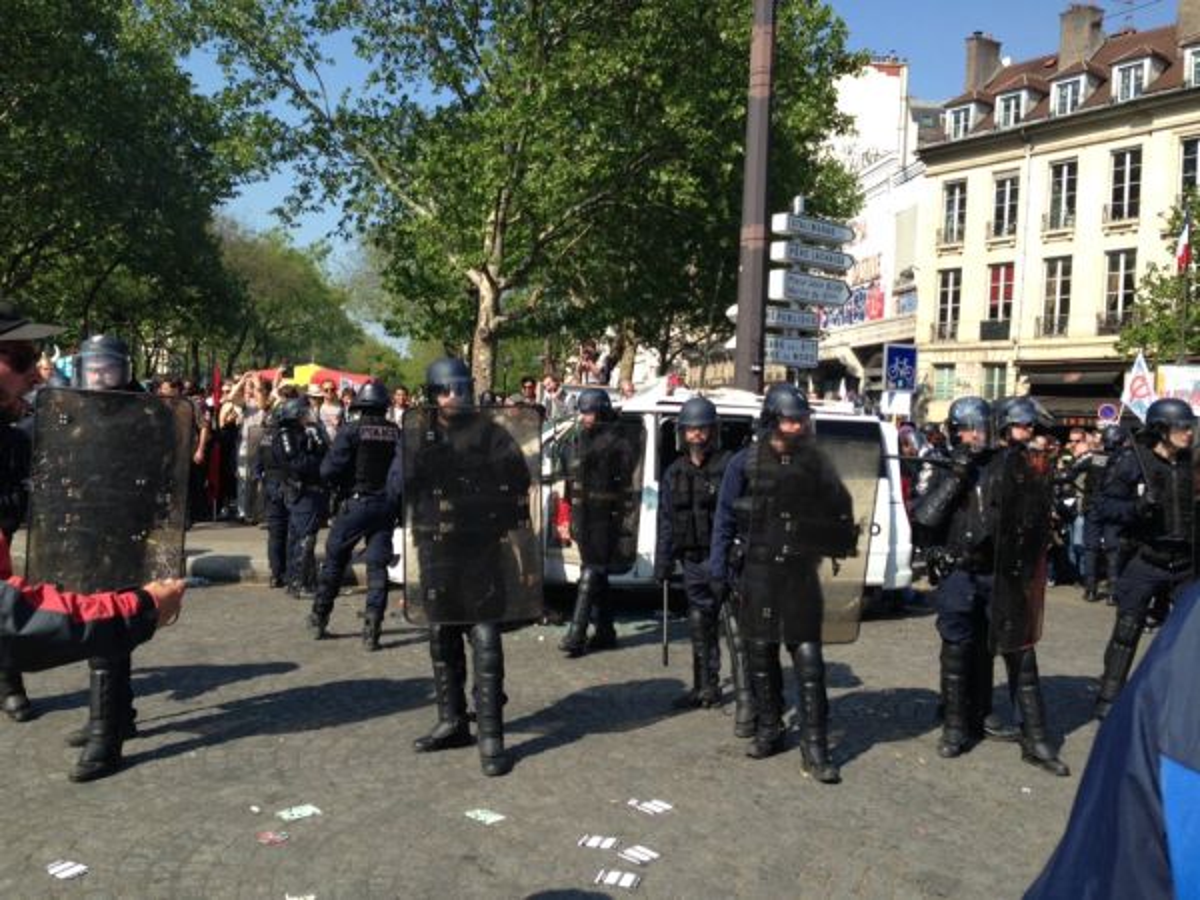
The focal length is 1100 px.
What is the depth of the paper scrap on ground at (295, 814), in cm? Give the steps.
Edges: (276, 817), (319, 808)
Real size ≈ 17.5 cm
Size in pixels = √((319 − 276)² + (817 − 808)²) = 44 px
Depth = focal length × real size / size in pixels = 1100 × 17.5 / 44 = 437.5 cm
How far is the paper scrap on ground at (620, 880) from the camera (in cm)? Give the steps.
Edges: (596, 874), (640, 882)
Real size ≈ 15.5 cm
Size in pixels = √((640 − 596)² + (882 − 874)²) = 45 px
Depth = focal length × real size / size in pixels = 1100 × 15.5 / 45 = 378.9 cm
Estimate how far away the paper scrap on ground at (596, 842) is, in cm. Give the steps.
Edges: (578, 840), (618, 844)
Real size ≈ 15.3 cm
Size in pixels = √((618 − 578)² + (844 − 840)²) = 40 px
Depth = focal length × real size / size in pixels = 1100 × 15.3 / 40 = 420.8 cm
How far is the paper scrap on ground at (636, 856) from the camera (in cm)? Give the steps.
Edges: (622, 848), (655, 860)
Real size ≈ 13.0 cm
Size in pixels = √((655 − 622)² + (860 − 848)²) = 35 px
Depth = focal length × real size / size in pixels = 1100 × 13.0 / 35 = 408.6 cm
